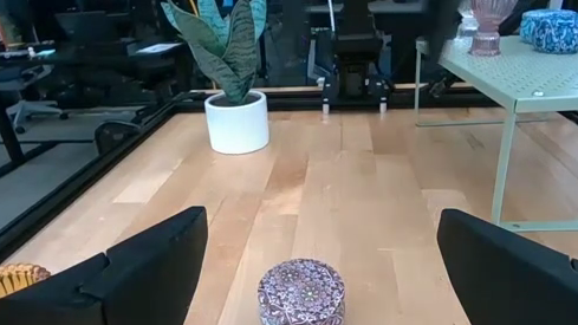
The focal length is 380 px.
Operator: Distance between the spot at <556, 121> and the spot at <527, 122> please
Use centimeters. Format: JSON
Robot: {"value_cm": 4.5}
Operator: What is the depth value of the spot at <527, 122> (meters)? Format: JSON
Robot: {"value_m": 0.646}
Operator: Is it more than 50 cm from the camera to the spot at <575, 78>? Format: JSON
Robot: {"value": false}
